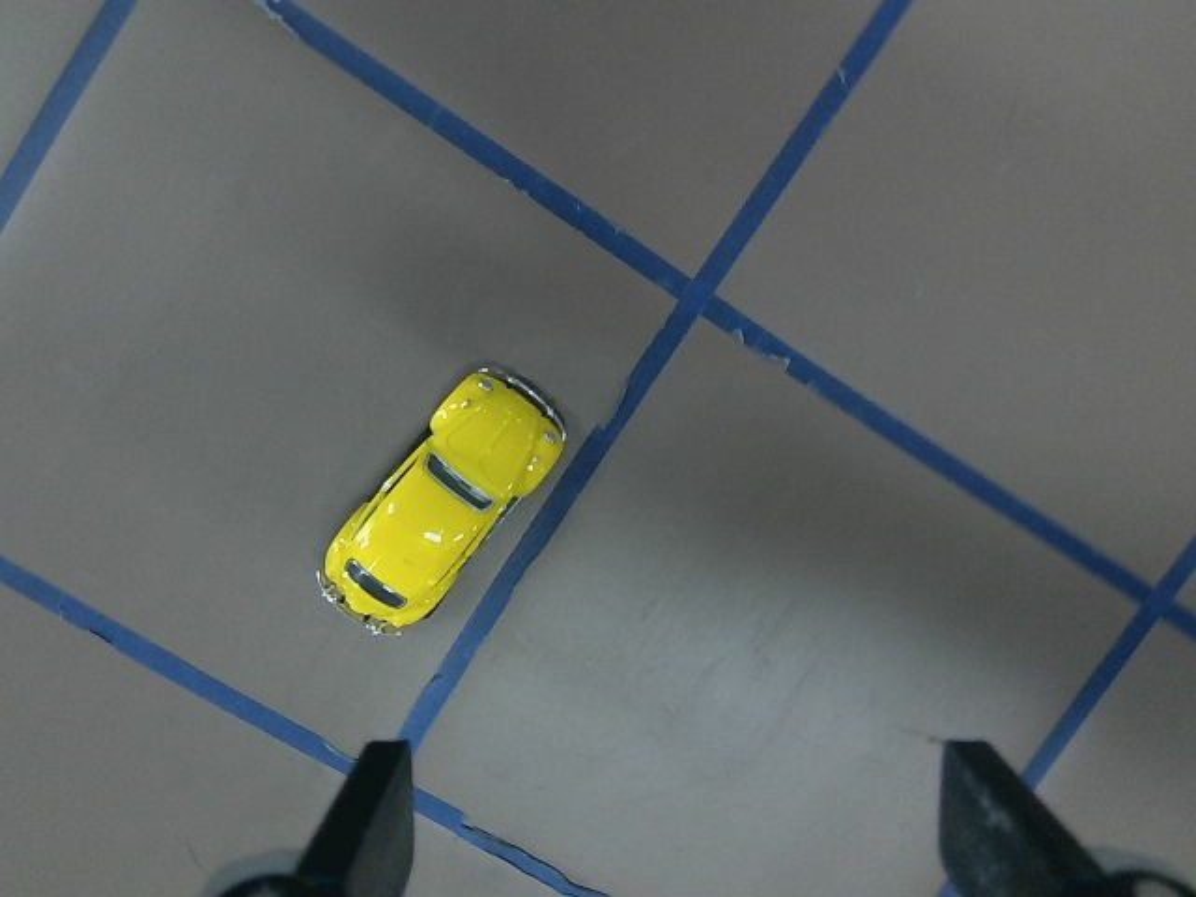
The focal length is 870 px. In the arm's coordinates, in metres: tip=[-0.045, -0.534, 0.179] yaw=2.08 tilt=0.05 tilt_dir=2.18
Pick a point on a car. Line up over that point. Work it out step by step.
Car: at (492, 443)
Spot straight below the gripper: (611, 540)
Gap right in the image: about -0.045 m
Gap up in the image: about 0.043 m
Image right, in the arm's axes = (cos(yaw), sin(yaw)) = (cos(2.08), sin(2.08)) = (-0.487, 0.873)
Image up, in the arm's axes = (-sin(yaw), cos(yaw)) = (-0.873, -0.487)
Move = gap right * image right + gap up * image up = -0.045 * (-0.487, 0.873) + 0.043 * (-0.873, -0.487) = (-0.016, -0.060) m
New position = tip + move = (-0.045, -0.534) + (-0.016, -0.060) = (-0.061, -0.594) m
Length of the move = sqrt((-0.016)^2 + (-0.060)^2) = 0.062 m
Lined up before moving (within 0.02 m)? 0.062 >= 0.02, so no
